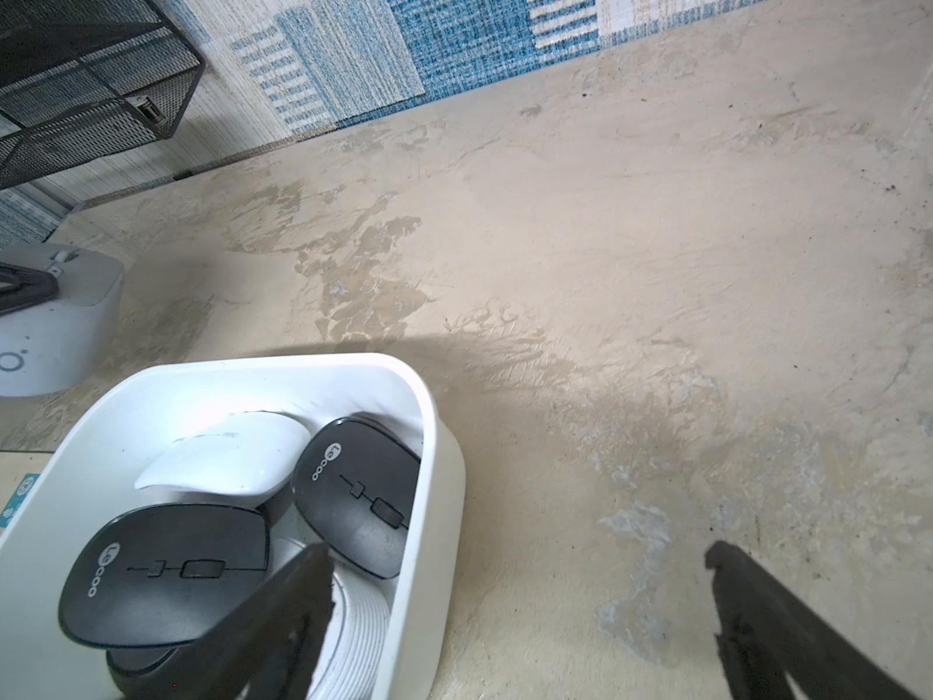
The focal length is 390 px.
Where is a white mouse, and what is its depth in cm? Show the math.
Location: (237, 460)
Edges: (216, 494), (229, 417)
Apparent size = sqrt((229 - 216)^2 + (494 - 417)^2) = 78 px
Physical size ≈ 4.9 cm
Distance from the camera = focal length * physical size / apparent size = 390 * 4.9 / 78 = 24.5 cm
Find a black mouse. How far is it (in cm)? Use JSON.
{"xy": [171, 564], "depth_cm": 18.4}
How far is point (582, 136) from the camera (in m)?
0.346
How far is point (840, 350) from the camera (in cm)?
20.2
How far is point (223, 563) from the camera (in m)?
0.187
